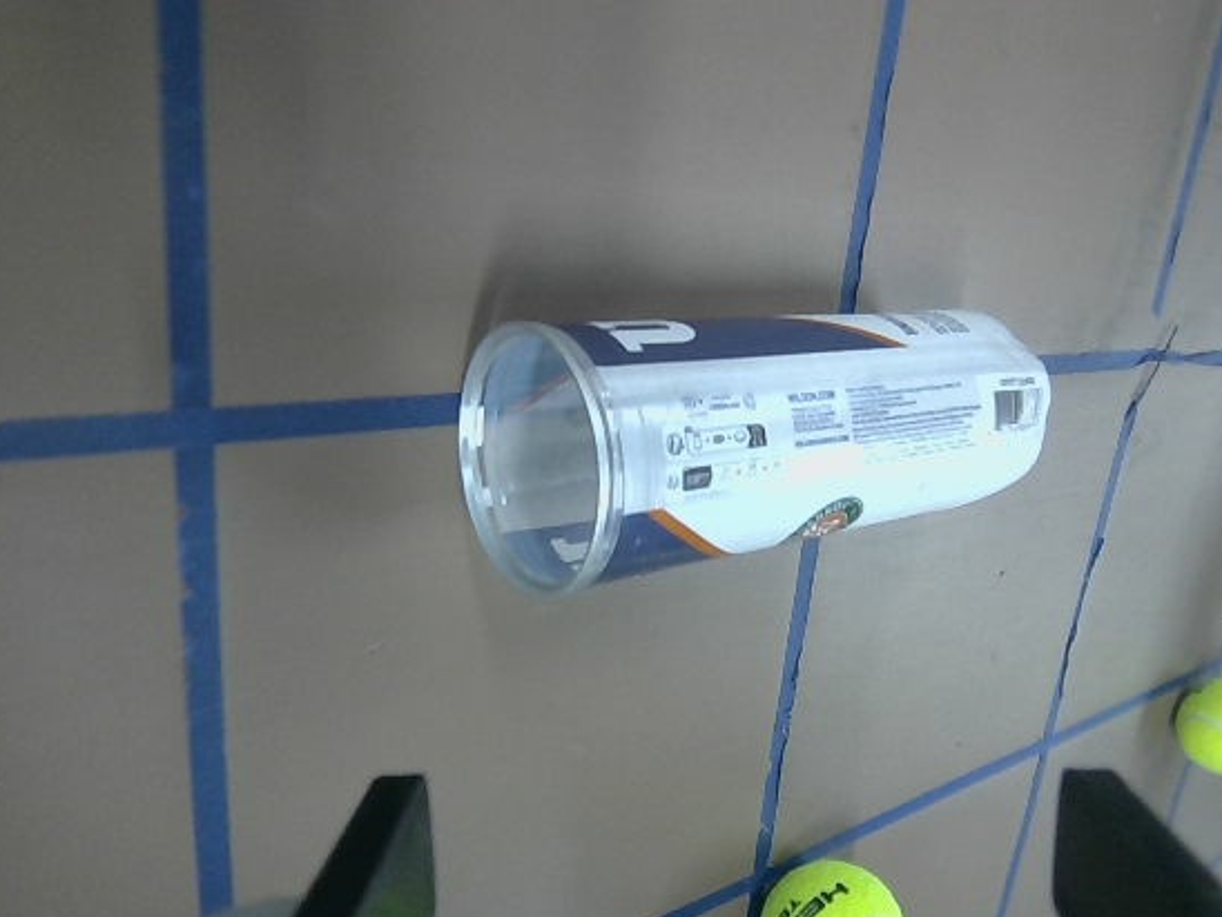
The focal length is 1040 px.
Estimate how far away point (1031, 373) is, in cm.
37.4
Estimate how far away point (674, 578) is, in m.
0.393
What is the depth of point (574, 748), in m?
0.389
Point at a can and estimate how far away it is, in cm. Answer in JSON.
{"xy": [632, 447], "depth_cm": 26.5}
